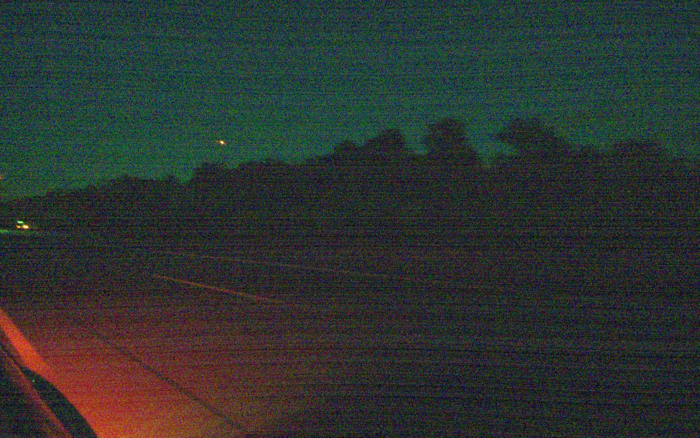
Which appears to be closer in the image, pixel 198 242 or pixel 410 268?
pixel 410 268

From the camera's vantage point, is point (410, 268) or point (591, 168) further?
point (591, 168)

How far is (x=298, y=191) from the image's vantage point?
7141 centimetres

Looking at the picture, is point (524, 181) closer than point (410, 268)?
No

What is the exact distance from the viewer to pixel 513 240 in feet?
29.0

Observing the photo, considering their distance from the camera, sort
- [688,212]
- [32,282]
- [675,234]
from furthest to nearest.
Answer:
[688,212] > [32,282] > [675,234]

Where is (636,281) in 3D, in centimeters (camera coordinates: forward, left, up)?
(703, -563, -120)

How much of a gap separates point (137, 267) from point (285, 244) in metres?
5.20

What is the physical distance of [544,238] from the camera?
8351mm

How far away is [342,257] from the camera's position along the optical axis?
12.1 m

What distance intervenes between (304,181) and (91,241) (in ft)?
146

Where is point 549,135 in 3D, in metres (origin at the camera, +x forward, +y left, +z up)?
(64.44, -36.39, 14.17)

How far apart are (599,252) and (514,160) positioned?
261 feet

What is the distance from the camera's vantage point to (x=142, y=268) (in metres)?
12.5

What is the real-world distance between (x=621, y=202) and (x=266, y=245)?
2483 centimetres

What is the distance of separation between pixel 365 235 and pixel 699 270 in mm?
7853

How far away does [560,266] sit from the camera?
798 centimetres

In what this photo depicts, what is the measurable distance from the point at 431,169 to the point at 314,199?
24.1 m

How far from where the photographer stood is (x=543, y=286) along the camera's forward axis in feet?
25.5

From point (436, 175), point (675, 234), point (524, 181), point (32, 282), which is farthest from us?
point (436, 175)

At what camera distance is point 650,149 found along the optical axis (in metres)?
72.7

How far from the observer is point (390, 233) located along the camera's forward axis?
12.3 m

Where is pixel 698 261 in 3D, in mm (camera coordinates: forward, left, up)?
(6573, -6400, -768)
